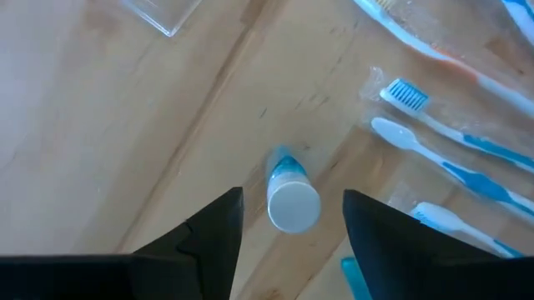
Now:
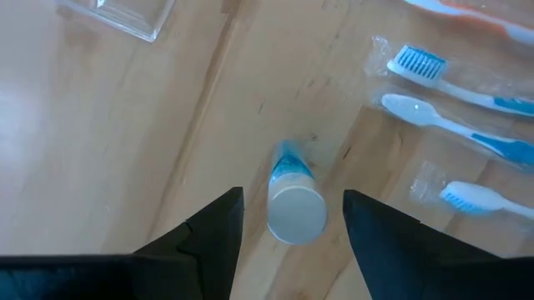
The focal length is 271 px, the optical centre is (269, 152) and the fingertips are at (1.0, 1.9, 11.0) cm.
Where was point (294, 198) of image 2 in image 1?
[293, 192]
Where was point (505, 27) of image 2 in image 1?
[477, 76]
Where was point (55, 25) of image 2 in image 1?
[78, 6]
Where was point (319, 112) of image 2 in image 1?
[315, 125]
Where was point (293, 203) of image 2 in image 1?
[292, 197]
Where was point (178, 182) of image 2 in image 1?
[171, 176]
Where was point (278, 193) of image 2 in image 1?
[279, 187]
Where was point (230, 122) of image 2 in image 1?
[232, 124]
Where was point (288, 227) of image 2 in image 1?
[286, 217]
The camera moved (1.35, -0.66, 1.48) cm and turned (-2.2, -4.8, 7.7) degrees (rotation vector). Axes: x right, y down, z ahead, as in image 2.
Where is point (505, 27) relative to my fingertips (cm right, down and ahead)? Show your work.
In image 1: (477, 76)
Lens distortion: small
With the camera's turn undone = (477, 76) rotated by (2.2, 4.8, -7.7) degrees = (505, 27)
Parallax in x = 505 - 505 = 0 px, too small to triangulate
Depth: about 15.1 cm
Right of the camera: about 13.3 cm
Down from the camera: about -7.1 cm
Offset = (right, down, depth) - fingertips = (13.3, -7.1, 15.1) - (1.0, 1.9, 11.0) = (12.3, -9.0, 4.1) cm
Would the fingertips close on that exact spot? no
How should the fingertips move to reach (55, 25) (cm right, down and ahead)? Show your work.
In image 1: (78, 6)
Lens distortion: small
With the camera's turn undone = (78, 6) rotated by (2.2, 4.8, -7.7) degrees = (89, 26)
Parallax in x = 89 - 55 = 34 px
Pixels from centre = 89 - 269 = -180 px
Depth = (focal length * move right - pixels from centre * move ahead) / parallax = (271 * 1.35 - (-180) * 1.48) / 34 = (365.85 - (-266.4)) / 34 = 632.25 / 34 = 18.6 cm
Right of the camera: about -14.9 cm
Down from the camera: about -8.9 cm
Offset = (right, down, depth) - fingertips = (-14.9, -8.9, 18.6) - (1.0, 1.9, 11.0) = (-15.9, -10.8, 7.6) cm
Would the fingertips close on that exact spot? no
